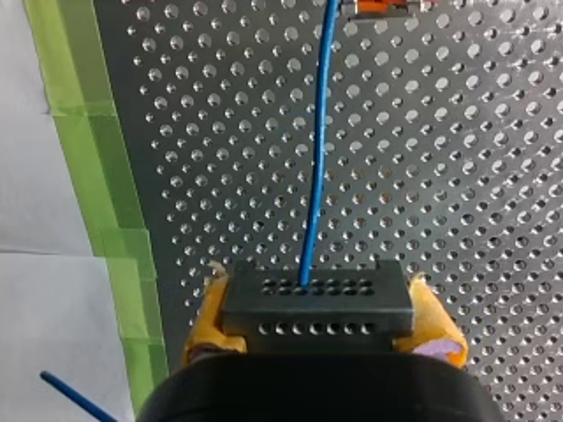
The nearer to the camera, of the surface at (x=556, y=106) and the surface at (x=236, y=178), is the surface at (x=556, y=106).
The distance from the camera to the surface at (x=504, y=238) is 394 millimeters.
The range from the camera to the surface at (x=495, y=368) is 440 millimeters.
